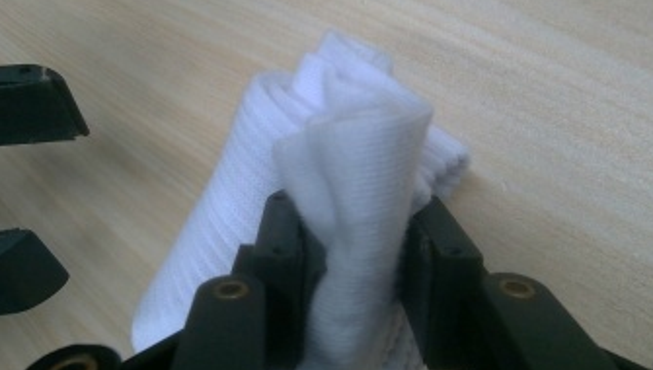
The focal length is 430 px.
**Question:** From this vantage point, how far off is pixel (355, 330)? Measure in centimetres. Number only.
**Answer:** 7.9

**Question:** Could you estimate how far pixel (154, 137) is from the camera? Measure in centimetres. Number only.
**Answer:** 15.3

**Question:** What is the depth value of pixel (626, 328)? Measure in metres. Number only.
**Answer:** 0.095

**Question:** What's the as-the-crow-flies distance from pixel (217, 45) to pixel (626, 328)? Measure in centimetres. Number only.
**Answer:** 14.2

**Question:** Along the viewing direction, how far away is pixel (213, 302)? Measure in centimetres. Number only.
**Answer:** 6.2

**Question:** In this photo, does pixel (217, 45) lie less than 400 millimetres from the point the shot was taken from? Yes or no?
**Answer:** Yes.

